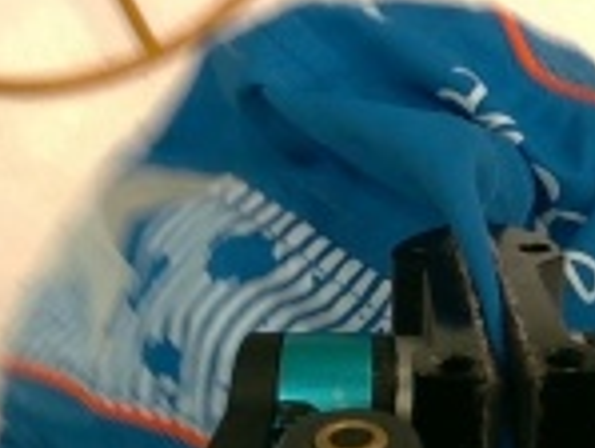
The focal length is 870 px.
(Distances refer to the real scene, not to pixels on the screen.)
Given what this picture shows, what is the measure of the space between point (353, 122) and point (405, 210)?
0.018m

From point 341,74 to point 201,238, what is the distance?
0.042 m

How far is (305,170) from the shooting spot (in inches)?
6.65

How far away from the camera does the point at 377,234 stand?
0.524 feet

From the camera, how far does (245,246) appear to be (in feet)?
0.561

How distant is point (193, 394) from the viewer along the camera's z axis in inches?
6.71

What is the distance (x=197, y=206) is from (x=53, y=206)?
0.110m

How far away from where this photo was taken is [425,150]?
5.43 inches

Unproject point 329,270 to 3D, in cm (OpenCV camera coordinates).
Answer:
(0.6, 0.9, 16.4)

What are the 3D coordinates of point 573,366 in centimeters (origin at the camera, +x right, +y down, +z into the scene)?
(2.7, 1.4, 8.2)

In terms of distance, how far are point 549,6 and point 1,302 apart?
18.9 cm

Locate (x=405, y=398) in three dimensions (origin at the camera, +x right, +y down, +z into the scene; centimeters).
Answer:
(1.1, 1.7, 8.4)

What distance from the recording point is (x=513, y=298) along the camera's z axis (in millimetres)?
92

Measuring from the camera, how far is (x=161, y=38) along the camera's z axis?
30.0 centimetres

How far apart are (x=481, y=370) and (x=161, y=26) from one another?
0.796ft

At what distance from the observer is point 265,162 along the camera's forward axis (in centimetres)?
17.3

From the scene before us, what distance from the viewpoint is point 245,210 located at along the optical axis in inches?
6.79

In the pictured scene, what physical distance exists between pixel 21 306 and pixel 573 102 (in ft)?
0.544
